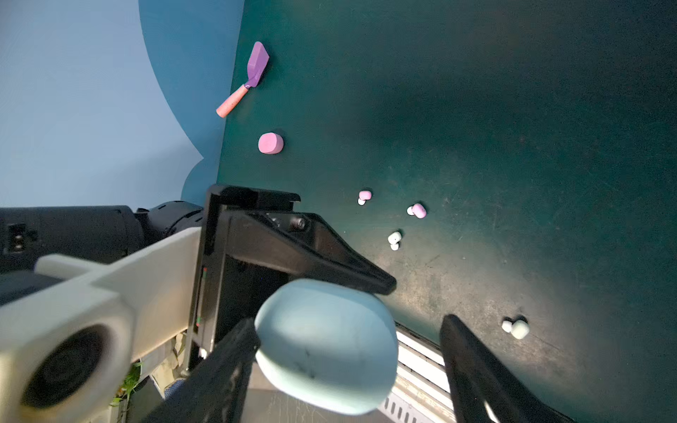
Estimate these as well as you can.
<question>Can I get the width of the pale blue charging case?</question>
<answer>It measures about 5.5 centimetres.</answer>
<question>please estimate depth for the pale blue charging case</question>
<answer>8.6 centimetres or so.</answer>
